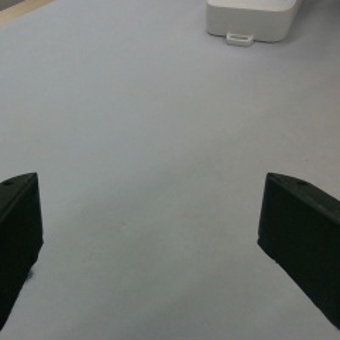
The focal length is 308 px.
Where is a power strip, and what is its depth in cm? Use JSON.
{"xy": [251, 19], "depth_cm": 24.9}
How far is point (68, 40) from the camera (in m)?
0.325
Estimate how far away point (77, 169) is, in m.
0.212
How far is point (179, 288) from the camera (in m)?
0.152
